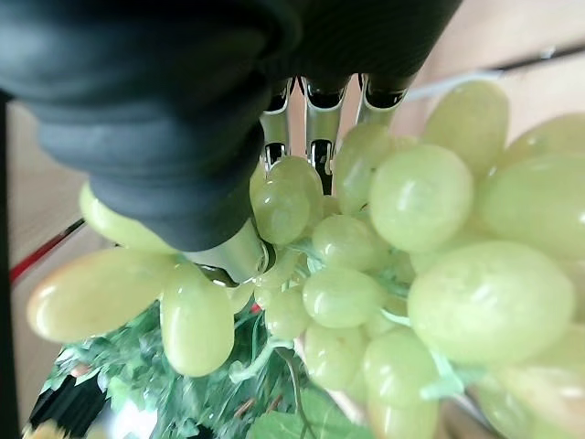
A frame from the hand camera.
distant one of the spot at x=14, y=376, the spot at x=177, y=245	The spot at x=14, y=376
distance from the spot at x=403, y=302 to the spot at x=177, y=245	7.1 cm
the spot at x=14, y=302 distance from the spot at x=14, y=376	4.3 cm
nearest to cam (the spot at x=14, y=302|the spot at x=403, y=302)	The spot at x=403, y=302
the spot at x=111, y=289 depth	9.2 cm
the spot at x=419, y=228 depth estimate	6.9 cm
